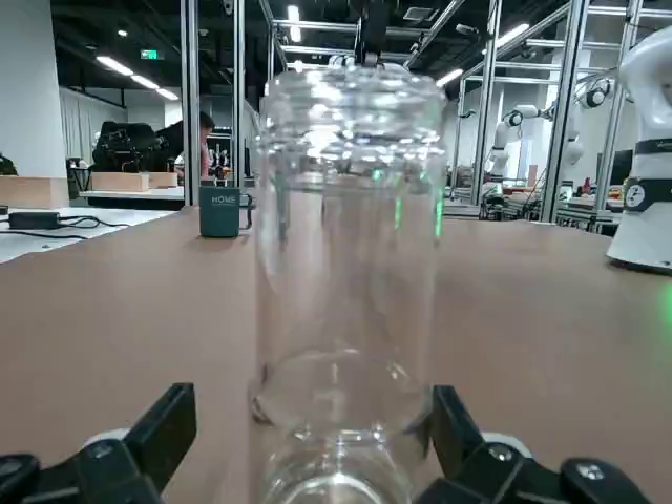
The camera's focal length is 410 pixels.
### How far across, left or right, is the bottle located at (353, 158) from the jaws? Reply in plain English.
Measured left/right from the fingertips, the bottle located at (353, 158) sits 1.3 cm to the right.

### Where along the depth axis is the bottle located at (353, 158), counting from the camera? Reply in plain English.
Looking through the camera, the bottle located at (353, 158) is about 10.5 cm away.

